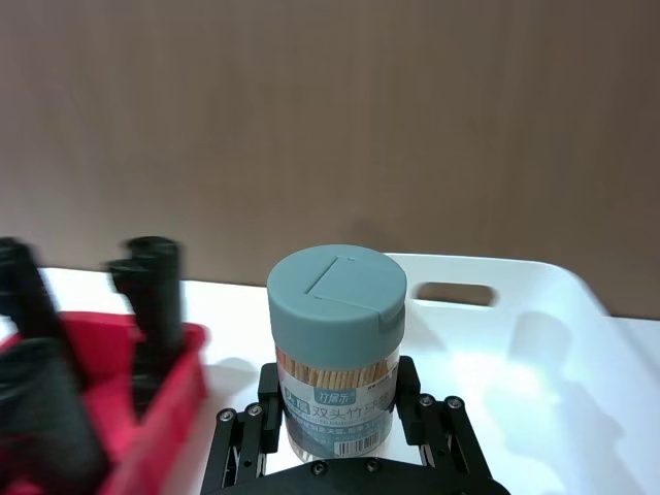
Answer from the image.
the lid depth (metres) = 0.124
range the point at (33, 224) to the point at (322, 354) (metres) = 0.605
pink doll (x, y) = can't see any pink doll
